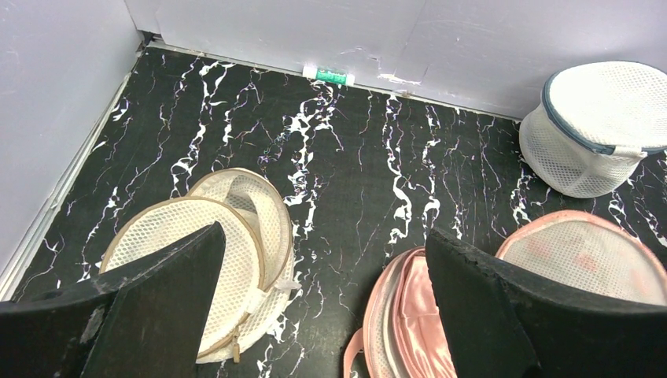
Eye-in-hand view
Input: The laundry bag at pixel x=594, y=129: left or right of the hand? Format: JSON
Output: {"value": "right"}
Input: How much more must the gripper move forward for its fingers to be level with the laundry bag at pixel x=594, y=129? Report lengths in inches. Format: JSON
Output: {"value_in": 9.1}
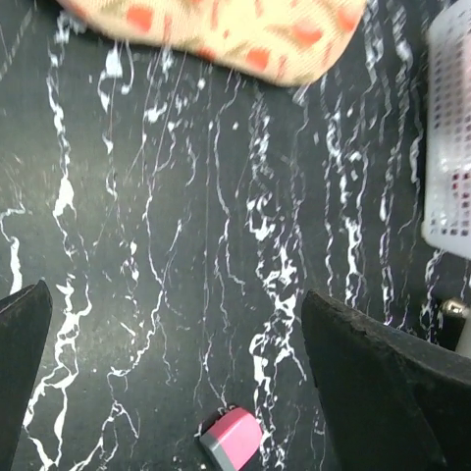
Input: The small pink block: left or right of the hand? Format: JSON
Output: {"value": "right"}
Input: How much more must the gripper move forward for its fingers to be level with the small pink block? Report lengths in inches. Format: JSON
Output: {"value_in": 0.9}
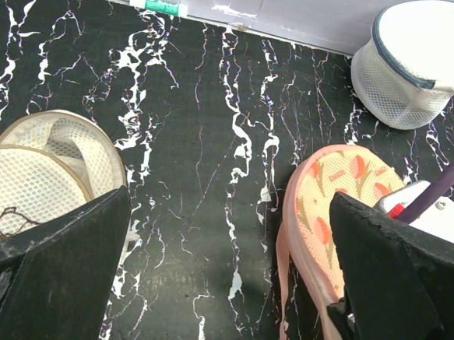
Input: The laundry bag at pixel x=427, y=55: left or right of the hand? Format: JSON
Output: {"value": "right"}
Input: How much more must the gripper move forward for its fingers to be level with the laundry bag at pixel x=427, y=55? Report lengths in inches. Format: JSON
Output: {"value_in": 11.5}
